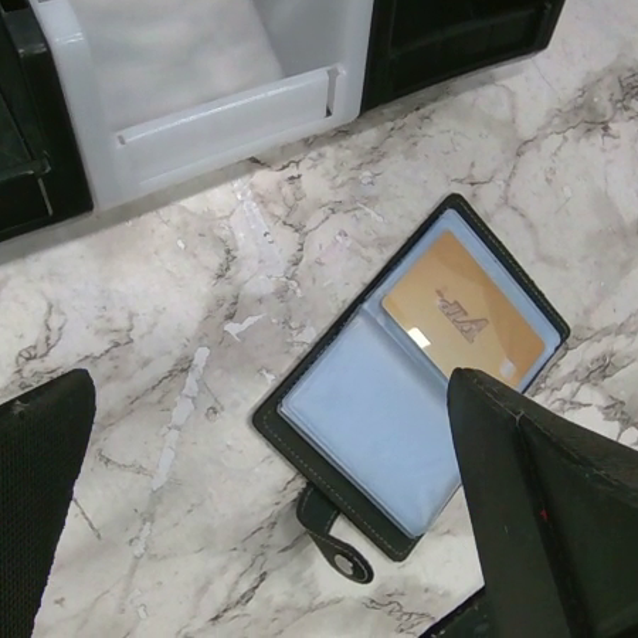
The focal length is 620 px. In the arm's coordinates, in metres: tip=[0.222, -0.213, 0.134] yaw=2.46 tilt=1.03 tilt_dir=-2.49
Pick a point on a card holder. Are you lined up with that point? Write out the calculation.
Card holder: pixel (367, 450)
Where the gripper would land if it went straight down: (176, 377)
Offset right in the image ≈ 0.088 m
Offset up in the image ≈ -0.033 m
Image right, in the arm's axes = (cos(yaw), sin(yaw)) = (cos(2.46), sin(2.46)) = (-0.777, 0.630)
Image up, in the arm's axes = (-sin(yaw), cos(yaw)) = (-0.630, -0.777)
Move = offset right · image right + offset up · image up = 0.088 · (-0.777, 0.630) + (-0.033) · (-0.630, -0.777) = (-0.048, 0.081) m
Target = tip + move = (0.222, -0.213) + (-0.048, 0.081) = (0.174, -0.132) m
Length of the move = √((-0.048)² + 0.081²) = 0.094 m
Lined up (within 0.02 m)? 0.094 ≥ 0.02, so no
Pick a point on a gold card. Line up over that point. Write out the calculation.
Gold card: pixel (447, 304)
Where the gripper would land if it went straight down: (176, 377)
Offset right in the image ≈ 0.132 m
Offset up in the image ≈ 0.036 m
Image right, in the arm's axes = (cos(yaw), sin(yaw)) = (cos(2.46), sin(2.46)) = (-0.777, 0.630)
Image up, in the arm's axes = (-sin(yaw), cos(yaw)) = (-0.630, -0.777)
Move = offset right · image right + offset up · image up = 0.132 · (-0.777, 0.630) + 0.036 · (-0.630, -0.777) = (-0.125, 0.055) m
Target = tip + move = (0.222, -0.213) + (-0.125, 0.055) = (0.097, -0.158) m
Length of the move = √((-0.125)² + 0.055²) = 0.137 m
Lined up to begin with (within 0.02 m)? 0.137 ≥ 0.02, so no
